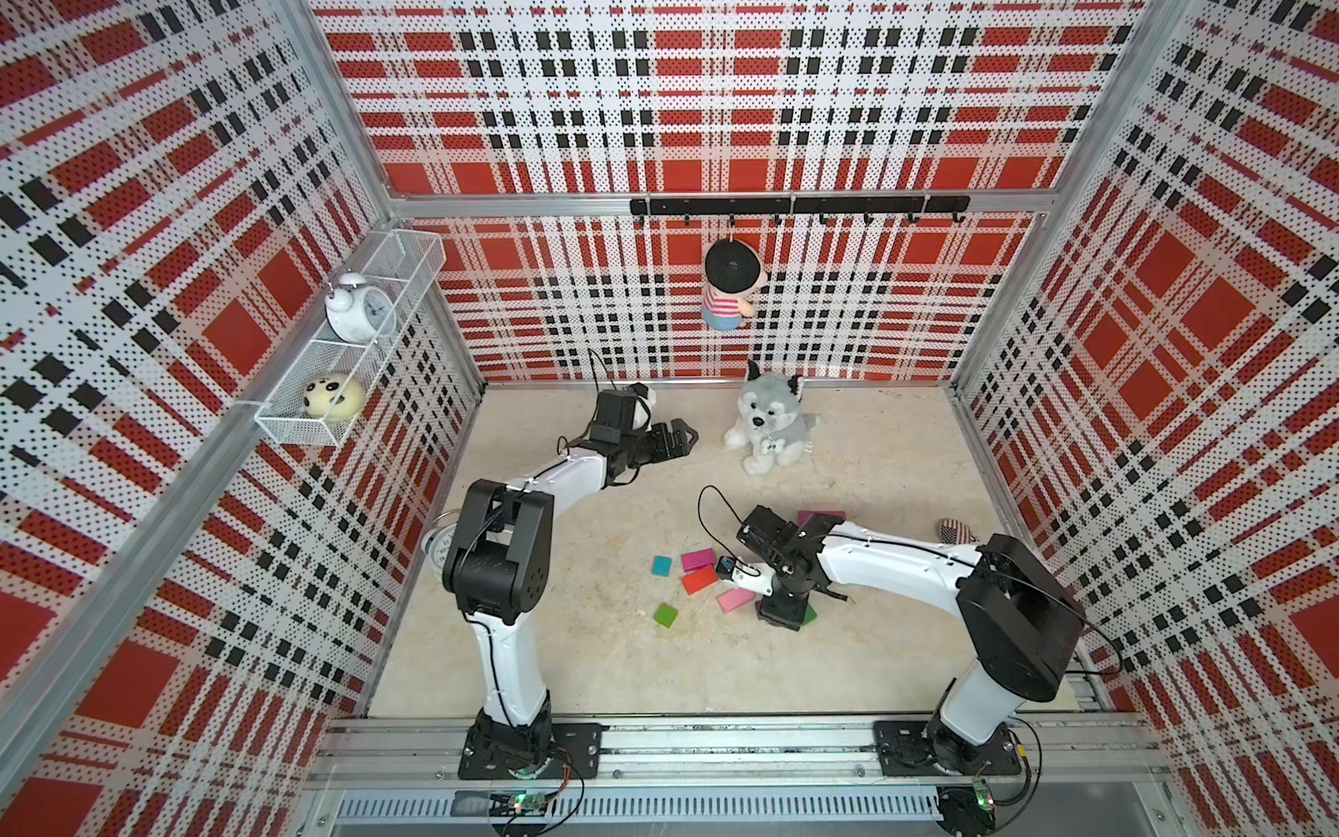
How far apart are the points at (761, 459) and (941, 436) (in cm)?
42.4
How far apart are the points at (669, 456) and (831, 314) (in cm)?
54.2
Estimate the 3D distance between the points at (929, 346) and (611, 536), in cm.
85.2
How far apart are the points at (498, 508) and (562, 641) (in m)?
0.387
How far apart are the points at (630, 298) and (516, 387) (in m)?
0.399
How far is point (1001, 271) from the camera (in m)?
1.050
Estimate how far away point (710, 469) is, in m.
1.096
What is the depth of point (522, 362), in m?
1.242
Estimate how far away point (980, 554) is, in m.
0.498
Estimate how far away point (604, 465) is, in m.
0.724
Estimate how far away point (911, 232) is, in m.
0.987
